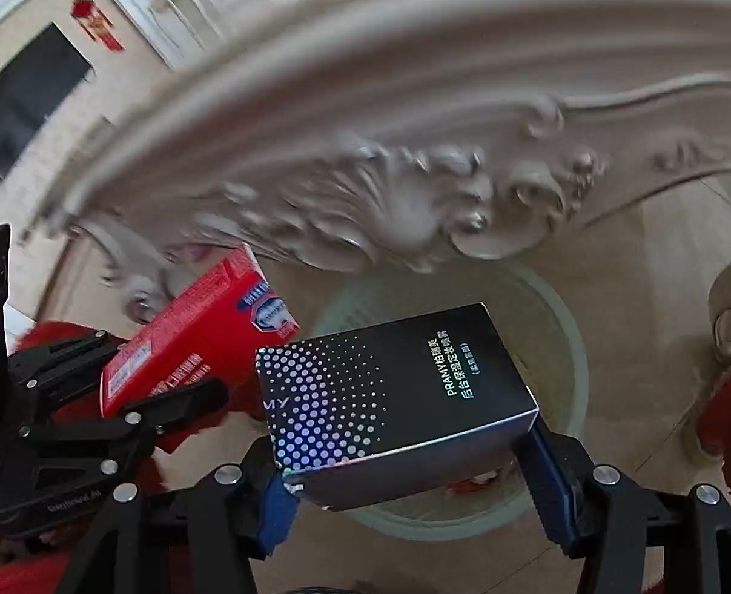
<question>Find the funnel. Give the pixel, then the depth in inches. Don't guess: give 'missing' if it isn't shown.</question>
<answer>missing</answer>
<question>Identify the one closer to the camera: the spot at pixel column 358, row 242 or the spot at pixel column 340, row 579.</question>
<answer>The spot at pixel column 358, row 242</answer>
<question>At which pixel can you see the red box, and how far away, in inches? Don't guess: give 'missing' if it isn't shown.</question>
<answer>column 200, row 332, 5.7 inches</answer>
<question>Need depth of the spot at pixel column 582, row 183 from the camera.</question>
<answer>7.0 inches</answer>
